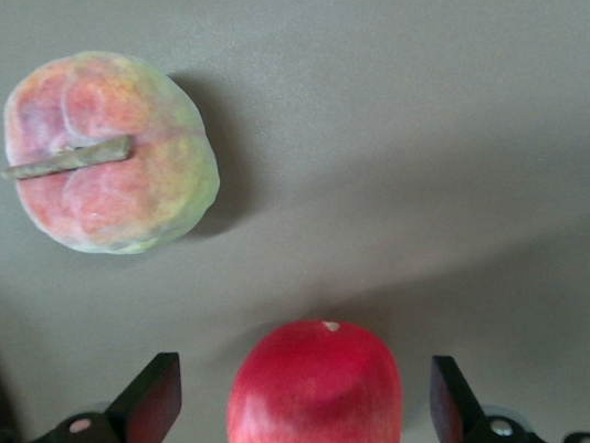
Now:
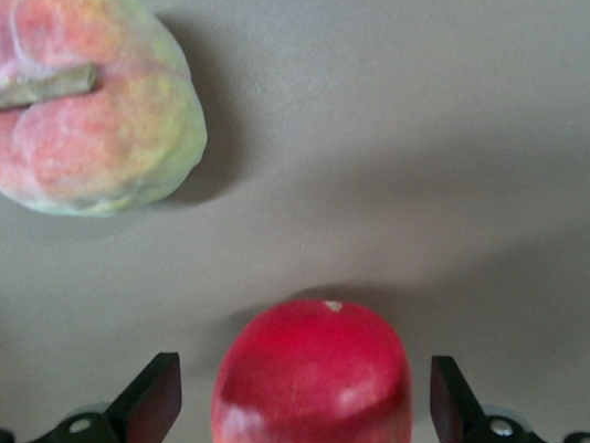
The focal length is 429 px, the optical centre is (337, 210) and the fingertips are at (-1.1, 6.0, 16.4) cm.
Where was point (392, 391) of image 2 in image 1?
[381, 401]
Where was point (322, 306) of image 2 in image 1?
[321, 327]
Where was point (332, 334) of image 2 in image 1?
[329, 352]
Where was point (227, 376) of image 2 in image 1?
[240, 389]
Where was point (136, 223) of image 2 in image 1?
[160, 255]
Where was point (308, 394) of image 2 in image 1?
[308, 404]
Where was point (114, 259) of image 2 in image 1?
[140, 285]
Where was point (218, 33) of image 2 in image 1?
[228, 88]
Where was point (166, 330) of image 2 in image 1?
[185, 346]
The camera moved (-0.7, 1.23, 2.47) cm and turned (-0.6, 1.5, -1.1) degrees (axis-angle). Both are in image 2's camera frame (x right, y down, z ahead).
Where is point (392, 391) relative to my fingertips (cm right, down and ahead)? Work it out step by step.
Match in image 1: (381, 401)
Lens distortion: small
With the camera's turn undone = (381, 401) rotated by (0.6, -1.5, 1.1) degrees = (366, 396)
Parallax in x = 366 - 392 = -26 px
Pixels from centre = 366 - 337 = 29 px
Depth = (focal length * move right - pixels from centre * move ahead) / parallax = (429 * (-0.7) - 29 * 2.47) / (-26) = (-300.3 - 71.63) / (-26) = -371.93 / (-26) = 14.3 cm
Right of the camera = (x - centre x) * depth / focal length = (392 - 337) * 14.3 / 429 = 1.8 cm
Down from the camera = (y - centre y) * depth / focal length = (391 - 210) * 14.3 / 429 = 6.0 cm
Offset = (right, down, depth) - fingertips = (1.8, 6.0, 14.3) - (-1.1, 6.0, 16.4) = (2.9, 0.0, -2.1) cm
Would the fingertips close on that exact spot? maybe
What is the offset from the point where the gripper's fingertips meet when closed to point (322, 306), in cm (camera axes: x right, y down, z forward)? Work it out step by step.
Match in image 1: (321, 327)
Lens distortion: small
With the camera's turn undone = (321, 327) rotated by (0.6, -1.5, 1.1) degrees = (308, 322)
Parallax in y = 322 - 306 = 16 px
Pixels from centre = 322 - 210 = 112 px
Depth = (focal length * move down - pixels from centre * move ahead) / parallax = (429 * 1.23 - 112 * 2.47) / 16 = (527.67 - 276.64) / 16 = 251.03 / 16 = 15.7 cm
Right of the camera = (x - centre x) * depth / focal length = (322 - 337) * 15.7 / 429 = -0.5 cm
Down from the camera = (y - centre y) * depth / focal length = (306 - 210) * 15.7 / 429 = 3.5 cm
Offset = (right, down, depth) - fingertips = (-0.5, 3.5, 15.7) - (-1.1, 6.0, 16.4) = (0.6, -2.5, -0.7) cm
Would the fingertips close on that exact spot? no
